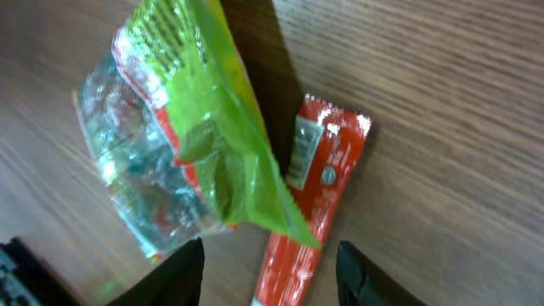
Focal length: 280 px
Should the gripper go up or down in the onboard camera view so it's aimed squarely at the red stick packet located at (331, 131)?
up

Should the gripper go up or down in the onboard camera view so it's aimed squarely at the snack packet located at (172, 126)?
up

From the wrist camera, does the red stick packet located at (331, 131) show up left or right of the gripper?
right

